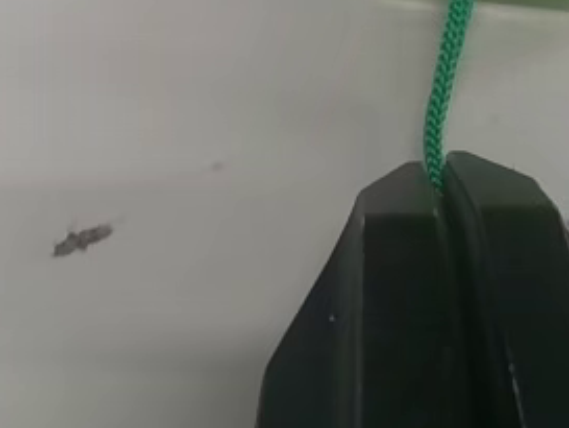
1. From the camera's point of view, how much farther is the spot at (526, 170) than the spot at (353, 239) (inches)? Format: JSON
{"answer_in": 1.0}
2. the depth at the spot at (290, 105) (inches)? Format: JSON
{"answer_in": 4.3}
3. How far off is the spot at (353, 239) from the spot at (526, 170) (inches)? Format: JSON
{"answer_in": 1.4}
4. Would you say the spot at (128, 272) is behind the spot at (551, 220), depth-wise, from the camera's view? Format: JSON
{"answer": true}
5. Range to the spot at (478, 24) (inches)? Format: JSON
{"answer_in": 4.4}
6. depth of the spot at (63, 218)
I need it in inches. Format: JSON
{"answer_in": 4.3}
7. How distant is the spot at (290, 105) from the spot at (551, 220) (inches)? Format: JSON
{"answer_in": 1.8}
